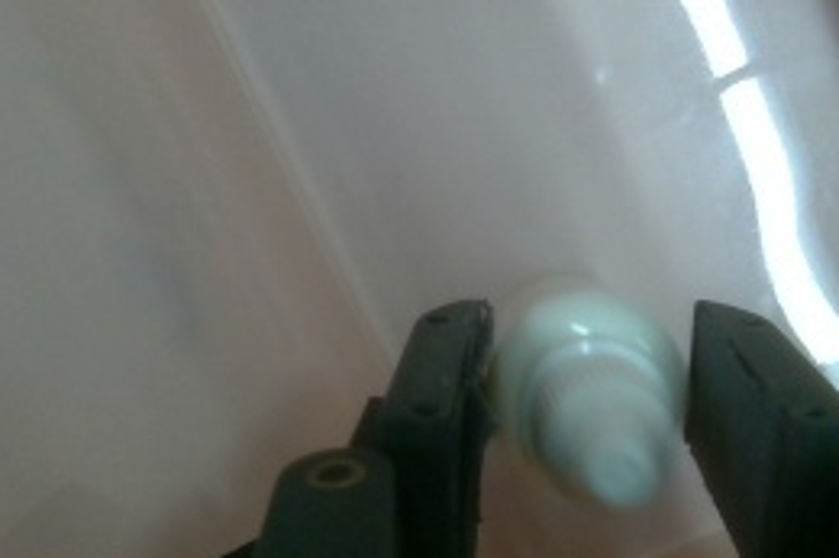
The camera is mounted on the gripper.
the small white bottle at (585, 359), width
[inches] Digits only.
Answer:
1.0
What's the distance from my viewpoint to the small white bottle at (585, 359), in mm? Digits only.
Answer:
85
